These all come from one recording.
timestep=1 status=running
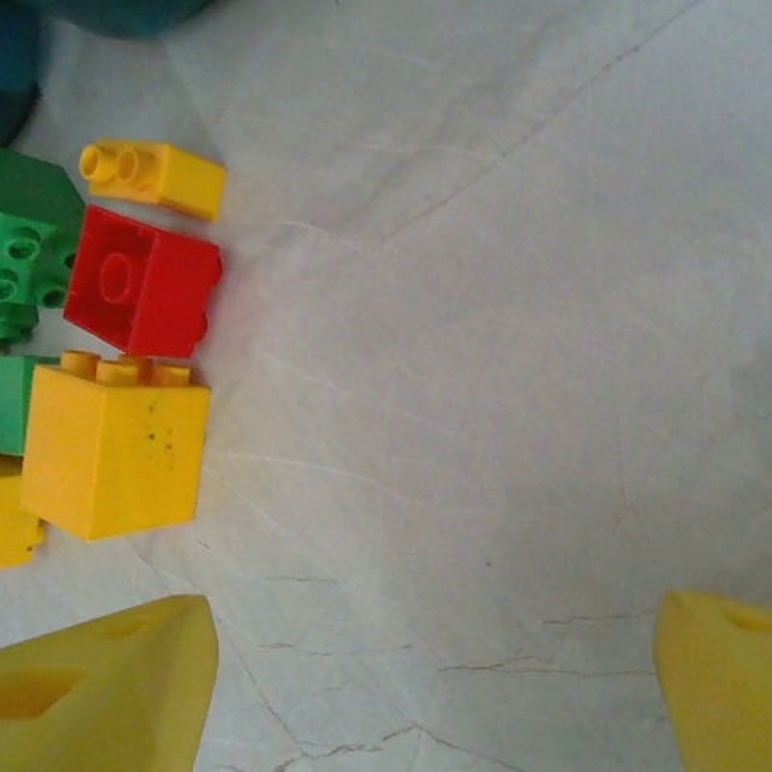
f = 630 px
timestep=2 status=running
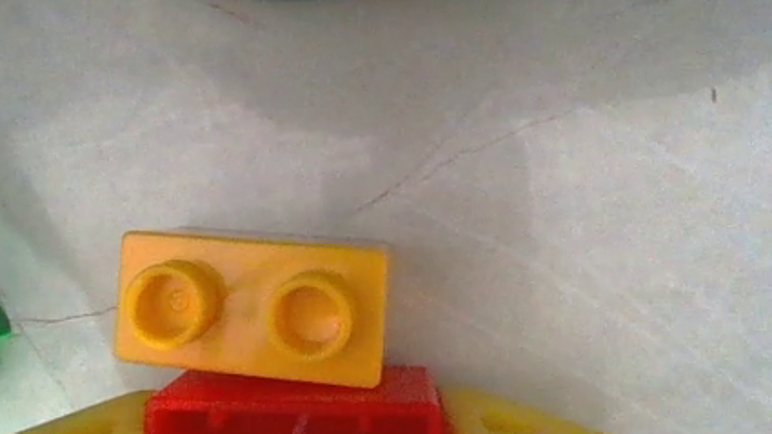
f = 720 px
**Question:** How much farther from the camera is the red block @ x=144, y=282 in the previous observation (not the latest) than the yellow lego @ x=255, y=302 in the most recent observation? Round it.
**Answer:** 3 inches

